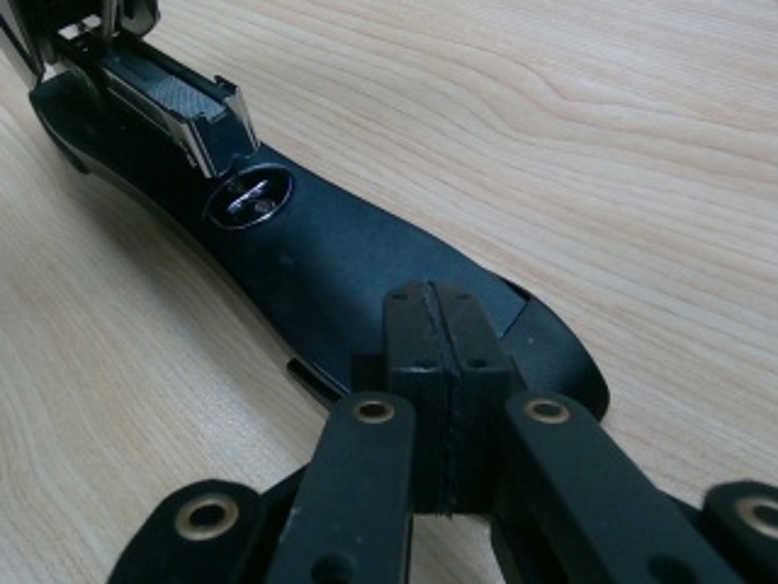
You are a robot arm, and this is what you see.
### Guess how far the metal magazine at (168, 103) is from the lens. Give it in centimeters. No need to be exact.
14 centimeters.

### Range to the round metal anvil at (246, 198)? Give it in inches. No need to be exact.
6 inches or so.

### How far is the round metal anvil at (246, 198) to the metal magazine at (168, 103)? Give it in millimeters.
roughly 32 millimeters

